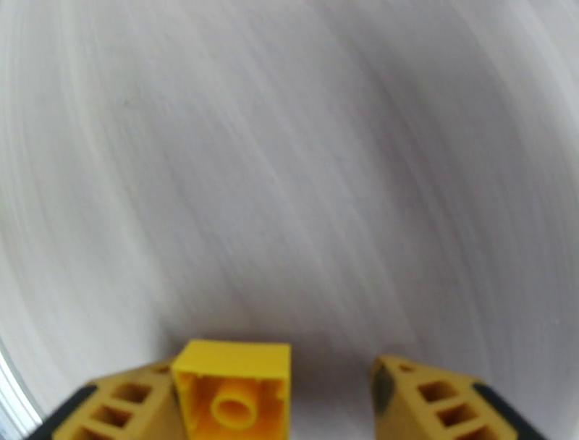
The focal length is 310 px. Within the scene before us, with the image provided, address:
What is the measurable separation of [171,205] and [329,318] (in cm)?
6.1

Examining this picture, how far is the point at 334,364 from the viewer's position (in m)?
0.092

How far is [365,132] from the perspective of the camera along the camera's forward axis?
0.088 m

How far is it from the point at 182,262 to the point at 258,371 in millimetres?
41

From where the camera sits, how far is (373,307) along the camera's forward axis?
3.58 inches

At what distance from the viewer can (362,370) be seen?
0.302ft

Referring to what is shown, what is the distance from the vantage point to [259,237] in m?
0.090

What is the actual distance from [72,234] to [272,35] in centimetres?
10.1

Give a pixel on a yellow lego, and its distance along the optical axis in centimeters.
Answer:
(231, 387), 7.5 centimeters

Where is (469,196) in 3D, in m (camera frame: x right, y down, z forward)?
(0.062, -0.009, 0.089)

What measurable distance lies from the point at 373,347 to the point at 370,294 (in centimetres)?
1.9

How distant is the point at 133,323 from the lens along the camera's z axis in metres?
0.092

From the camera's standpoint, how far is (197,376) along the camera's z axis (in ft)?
0.258

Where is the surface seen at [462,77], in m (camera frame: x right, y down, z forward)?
(0.064, -0.053, 0.086)

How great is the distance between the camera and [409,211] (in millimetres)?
89
